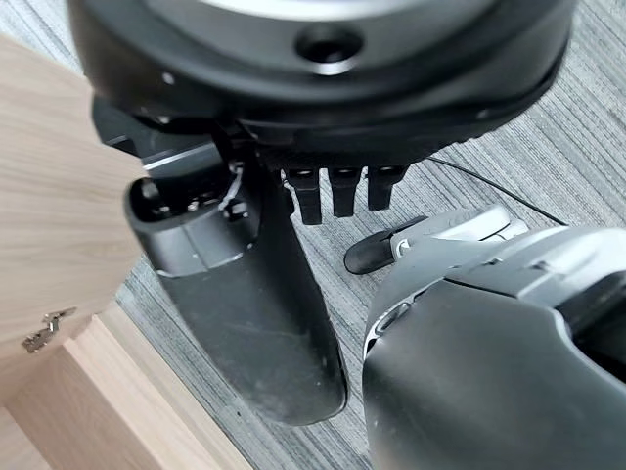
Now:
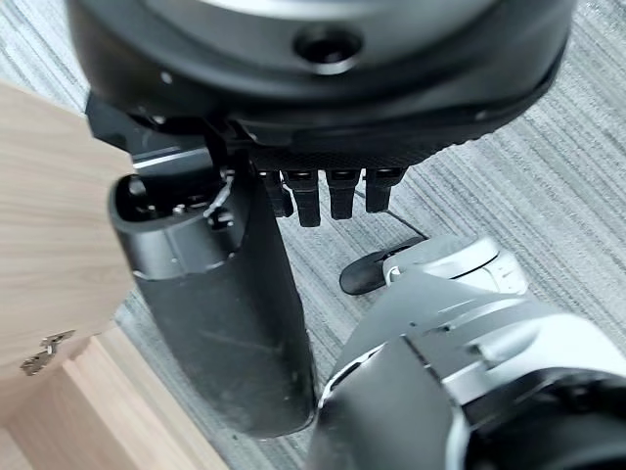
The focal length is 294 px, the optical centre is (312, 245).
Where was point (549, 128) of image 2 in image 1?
[554, 107]
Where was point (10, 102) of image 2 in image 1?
[15, 60]
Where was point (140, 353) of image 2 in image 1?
[142, 333]
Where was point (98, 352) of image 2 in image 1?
[100, 331]
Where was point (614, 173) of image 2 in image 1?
[617, 154]
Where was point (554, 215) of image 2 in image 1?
[557, 195]
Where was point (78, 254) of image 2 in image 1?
[81, 228]
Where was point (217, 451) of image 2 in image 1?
[220, 428]
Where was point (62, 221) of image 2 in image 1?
[65, 192]
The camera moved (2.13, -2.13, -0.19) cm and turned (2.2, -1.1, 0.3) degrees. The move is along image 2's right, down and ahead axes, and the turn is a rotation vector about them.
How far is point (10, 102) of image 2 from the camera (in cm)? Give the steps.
Same point in image 1: (15, 60)
Lens distortion: too large to triangulate
Depth by eye ≈ 27.9 cm
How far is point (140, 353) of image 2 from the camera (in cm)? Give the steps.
Same point in image 1: (142, 333)
Lens distortion: small
Without the rotation = (142, 333) rotated by (-2.2, 1.1, -0.3) degrees = (148, 345)
Parallax in x = 148 - 140 = 8 px, too small to triangulate
Depth by eye ≈ 74.0 cm
